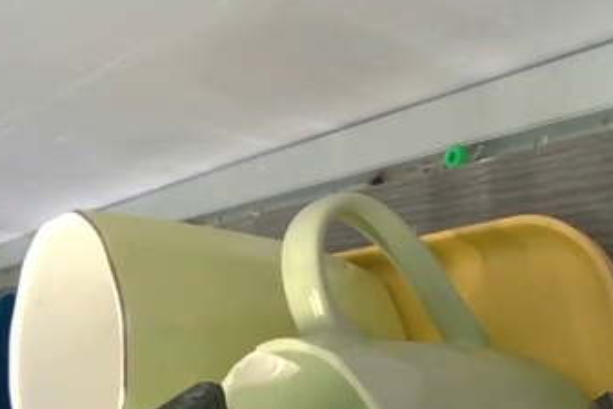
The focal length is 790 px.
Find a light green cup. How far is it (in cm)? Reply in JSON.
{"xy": [150, 300], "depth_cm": 20.2}
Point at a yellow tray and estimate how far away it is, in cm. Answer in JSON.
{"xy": [535, 277], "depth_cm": 24.2}
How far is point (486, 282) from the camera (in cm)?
25.6
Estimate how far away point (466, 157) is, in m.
0.286
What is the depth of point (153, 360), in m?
0.199
